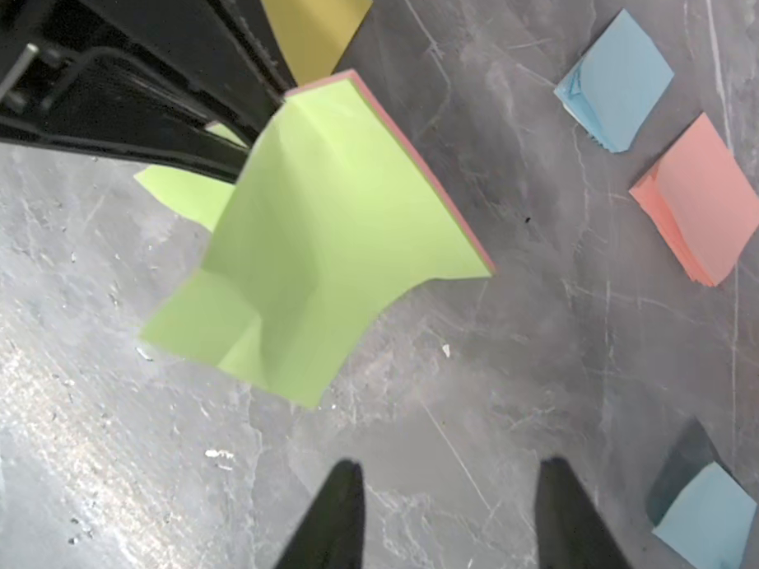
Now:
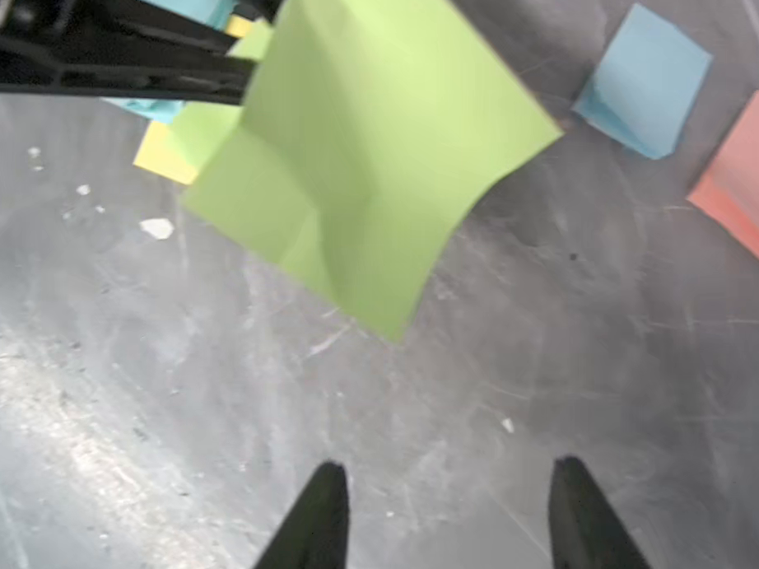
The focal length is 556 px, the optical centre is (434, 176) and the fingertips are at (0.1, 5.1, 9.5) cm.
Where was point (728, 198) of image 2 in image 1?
[661, 199]
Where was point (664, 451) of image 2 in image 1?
[567, 392]
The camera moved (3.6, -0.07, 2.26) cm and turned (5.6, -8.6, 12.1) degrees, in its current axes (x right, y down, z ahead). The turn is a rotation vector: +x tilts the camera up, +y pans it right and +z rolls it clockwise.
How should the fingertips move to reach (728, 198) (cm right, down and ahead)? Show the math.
Same point in image 1: (661, 199)
Lens distortion: small
With the camera's turn undone = (661, 199) rotated by (-5.6, 8.6, -12.1) degrees = (772, 196)
Parallax in x = 772 - 728 = 44 px
Pixels from centre = 772 - 434 = 338 px
Depth = (focal length * move right - pixels from centre * move ahead) / parallax = (556 * 3.6 - 338 * 2.26) / 44 = (2001.6 - 763.88) / 44 = 1237.72 / 44 = 28.1 cm
Right of the camera = (x - centre x) * depth / focal length = (728 - 434) * 28.1 / 556 = 14.9 cm
Down from the camera = (y - centre y) * depth / focal length = (198 - 176) * 28.1 / 556 = 1.1 cm
Offset = (right, down, depth) - fingertips = (14.9, 1.1, 28.1) - (0.1, 5.1, 9.5) = (14.8, -4.0, 18.6) cm
Between the fingers? no
